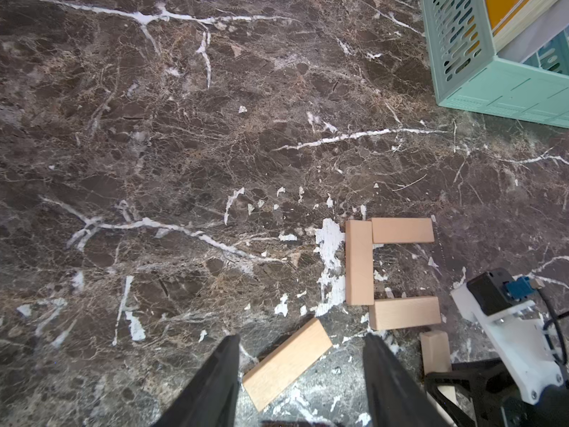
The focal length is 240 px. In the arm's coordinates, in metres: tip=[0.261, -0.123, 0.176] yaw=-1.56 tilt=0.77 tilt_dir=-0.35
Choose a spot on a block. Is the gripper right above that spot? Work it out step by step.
Block: at (294, 356)
Going straight down, the gripper lands at: (251, 305)
Offset right in the image ≈ 0.043 m
Offset up in the image ≈ -0.045 m
Image right, in the arm's axes = (cos(yaw), sin(yaw)) = (cos(-1.56), sin(-1.56)) = (0.011, -1.000)
Image up, in the arm's axes = (-sin(yaw), cos(yaw)) = (1.000, 0.011)
Move = offset right · image right + offset up · image up = 0.043 · (0.011, -1.000) + (-0.045) · (1.000, 0.011) = (-0.045, -0.043) m
Goal = tip + move = (0.261, -0.123) + (-0.045, -0.043) = (0.216, -0.166) m
Length of the move = √((-0.045)² + (-0.043)²) = 0.062 m
Lined up (within 0.02 m)? 0.062 ≥ 0.02, so no
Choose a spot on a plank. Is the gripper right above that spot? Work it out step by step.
Plank: at (394, 313)
Going straight down, the gripper lands at: (251, 305)
Offset right in the image ≈ 0.157 m
Offset up in the image ≈ -0.014 m
Image right, in the arm's axes = (cos(yaw), sin(yaw)) = (cos(-1.56), sin(-1.56)) = (0.011, -1.000)
Image up, in the arm's axes = (-sin(yaw), cos(yaw)) = (1.000, 0.011)
Move = offset right · image right + offset up · image up = 0.157 · (0.011, -1.000) + (-0.014) · (1.000, 0.011) = (-0.012, -0.157) m
Goal = tip + move = (0.261, -0.123) + (-0.012, -0.157) = (0.249, -0.280) m
Length of the move = √((-0.012)² + (-0.157)²) = 0.157 m
Lined up (within 0.02 m)? 0.157 ≥ 0.02, so no
